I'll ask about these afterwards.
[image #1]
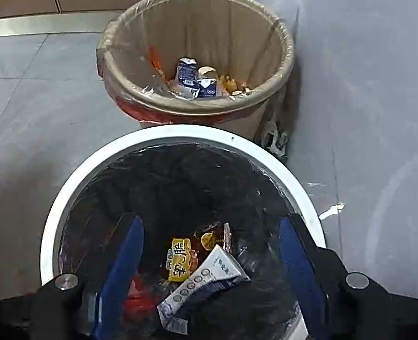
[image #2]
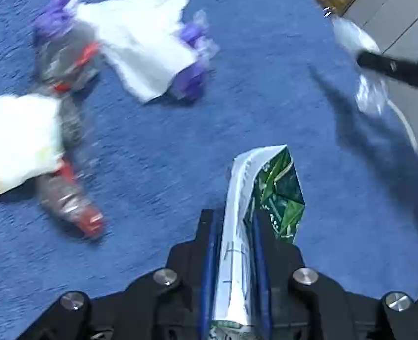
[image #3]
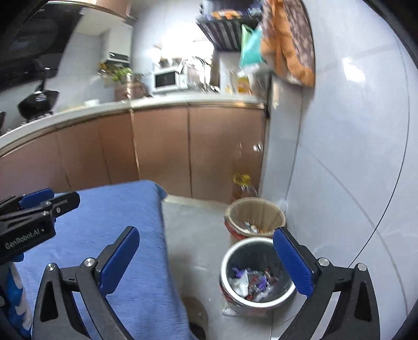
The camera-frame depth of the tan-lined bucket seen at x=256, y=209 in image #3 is 82 cm.
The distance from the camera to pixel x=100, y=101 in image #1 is 70 cm.
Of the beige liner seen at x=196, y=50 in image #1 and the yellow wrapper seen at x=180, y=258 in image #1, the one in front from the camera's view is the yellow wrapper.
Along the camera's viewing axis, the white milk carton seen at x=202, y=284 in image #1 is 38 cm out.
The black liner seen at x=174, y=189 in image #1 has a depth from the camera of 35 cm.
